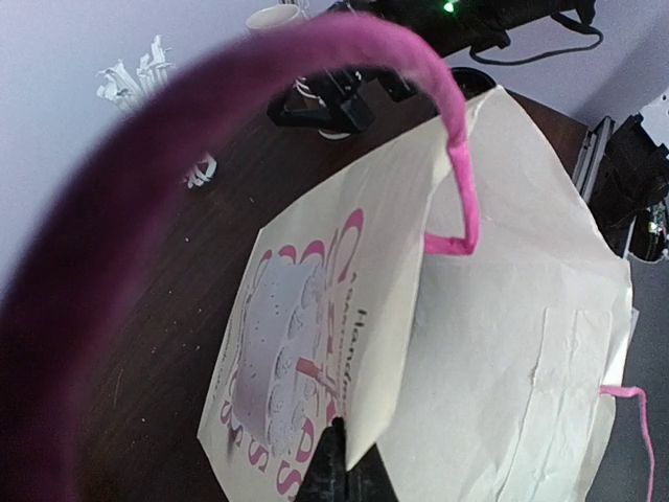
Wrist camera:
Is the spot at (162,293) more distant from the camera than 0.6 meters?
Nope.

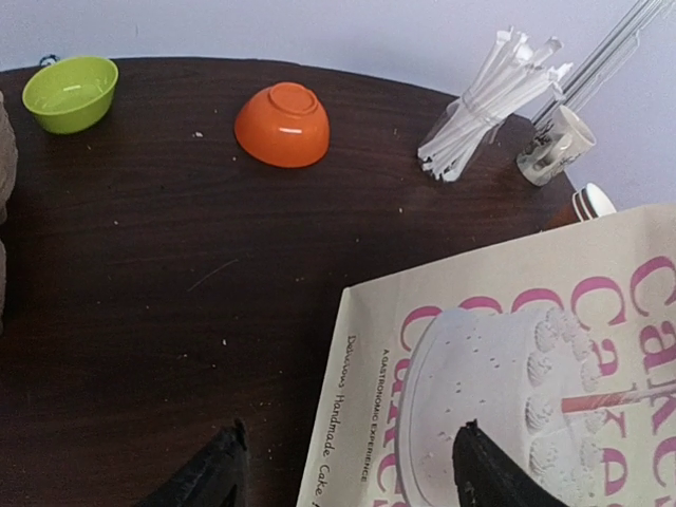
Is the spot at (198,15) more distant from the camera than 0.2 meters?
Yep.

